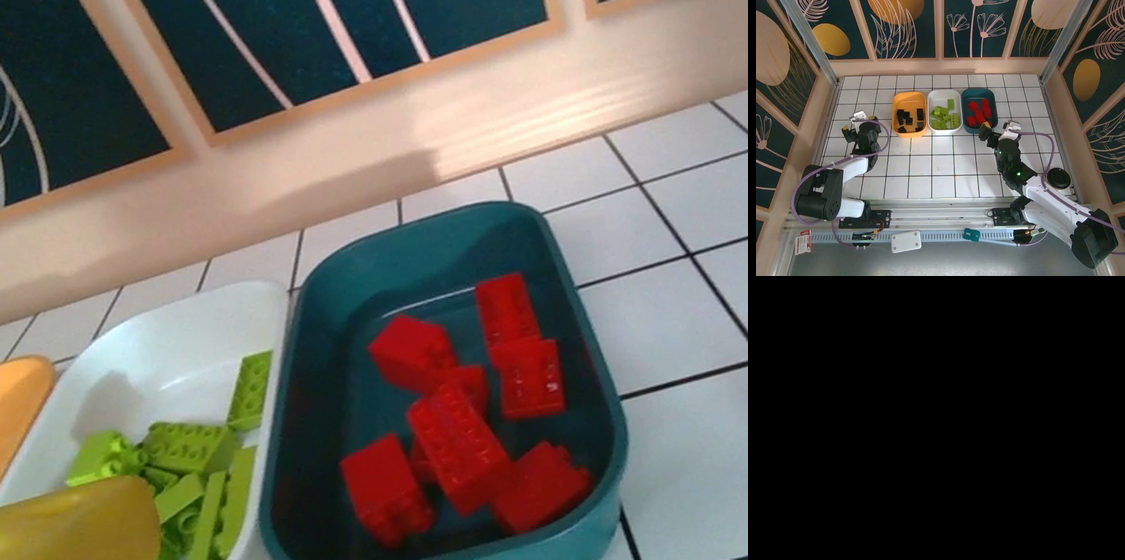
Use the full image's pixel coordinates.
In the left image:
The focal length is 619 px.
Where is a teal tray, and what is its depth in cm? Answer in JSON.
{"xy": [411, 228], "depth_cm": 41.7}
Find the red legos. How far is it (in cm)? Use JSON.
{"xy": [466, 431], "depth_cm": 28.8}
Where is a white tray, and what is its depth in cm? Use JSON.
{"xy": [161, 353], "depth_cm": 44.9}
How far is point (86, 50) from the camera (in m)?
0.500
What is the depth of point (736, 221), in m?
0.423
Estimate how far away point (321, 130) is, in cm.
55.6
